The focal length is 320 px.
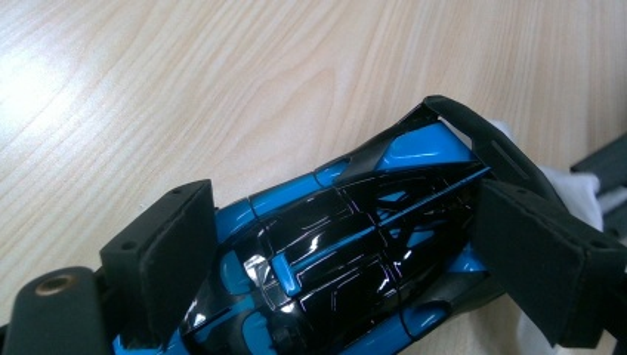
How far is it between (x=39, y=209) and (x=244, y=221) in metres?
0.092

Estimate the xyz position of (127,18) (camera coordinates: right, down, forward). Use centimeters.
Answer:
(-11.0, -9.4, 18.7)

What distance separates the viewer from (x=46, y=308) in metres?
0.053

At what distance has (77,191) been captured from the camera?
0.437ft

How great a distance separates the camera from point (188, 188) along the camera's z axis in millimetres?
86

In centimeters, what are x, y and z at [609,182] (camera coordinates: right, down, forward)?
(8.9, 0.1, 9.6)

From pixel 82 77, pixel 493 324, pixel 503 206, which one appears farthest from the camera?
pixel 82 77

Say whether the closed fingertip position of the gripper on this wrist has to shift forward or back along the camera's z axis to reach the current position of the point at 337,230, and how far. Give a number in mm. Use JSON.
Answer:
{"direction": "back", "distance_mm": 22}

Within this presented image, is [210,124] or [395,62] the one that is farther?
[395,62]

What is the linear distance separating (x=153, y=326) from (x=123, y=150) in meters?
0.106

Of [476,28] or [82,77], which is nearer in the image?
[82,77]

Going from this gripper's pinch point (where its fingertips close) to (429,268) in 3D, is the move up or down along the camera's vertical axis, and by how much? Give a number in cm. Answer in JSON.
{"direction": "down", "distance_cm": 1.9}

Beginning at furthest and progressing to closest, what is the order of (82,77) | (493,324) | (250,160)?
1. (82,77)
2. (250,160)
3. (493,324)

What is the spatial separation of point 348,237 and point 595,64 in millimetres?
193

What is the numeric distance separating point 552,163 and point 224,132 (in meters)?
0.153

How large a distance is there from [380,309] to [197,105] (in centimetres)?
12.5

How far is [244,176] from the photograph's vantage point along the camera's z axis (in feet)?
0.454

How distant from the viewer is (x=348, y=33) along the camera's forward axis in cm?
18.6

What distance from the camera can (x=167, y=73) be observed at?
6.58 inches

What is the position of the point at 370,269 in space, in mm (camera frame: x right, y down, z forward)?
(15, 25, 88)

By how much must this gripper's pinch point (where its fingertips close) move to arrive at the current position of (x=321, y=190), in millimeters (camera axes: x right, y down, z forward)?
(-7, -3, -9)

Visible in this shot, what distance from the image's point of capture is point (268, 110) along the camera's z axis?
0.515 feet

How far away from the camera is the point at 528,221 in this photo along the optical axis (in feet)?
0.221

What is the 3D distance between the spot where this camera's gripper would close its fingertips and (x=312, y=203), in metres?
0.018

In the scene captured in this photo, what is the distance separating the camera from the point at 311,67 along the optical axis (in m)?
0.172

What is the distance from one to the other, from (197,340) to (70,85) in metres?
0.150

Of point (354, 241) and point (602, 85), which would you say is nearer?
point (354, 241)
